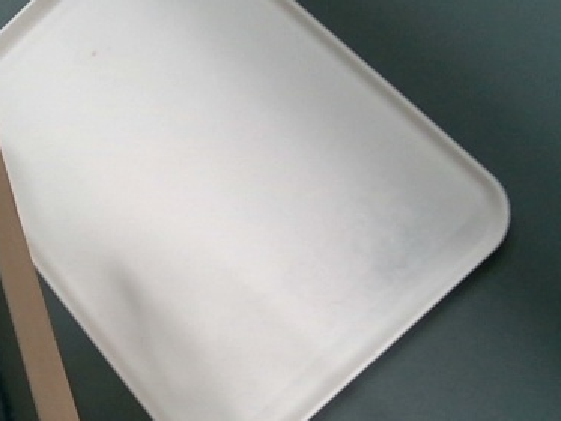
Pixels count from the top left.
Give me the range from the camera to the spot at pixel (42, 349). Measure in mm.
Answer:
221 mm
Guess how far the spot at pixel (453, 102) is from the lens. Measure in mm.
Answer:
412 mm
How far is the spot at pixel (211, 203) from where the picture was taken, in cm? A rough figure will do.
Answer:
41 cm
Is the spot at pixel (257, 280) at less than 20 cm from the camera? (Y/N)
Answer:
N
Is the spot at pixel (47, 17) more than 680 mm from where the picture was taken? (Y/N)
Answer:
N
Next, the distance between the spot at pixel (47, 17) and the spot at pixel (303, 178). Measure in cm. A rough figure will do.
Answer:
25 cm
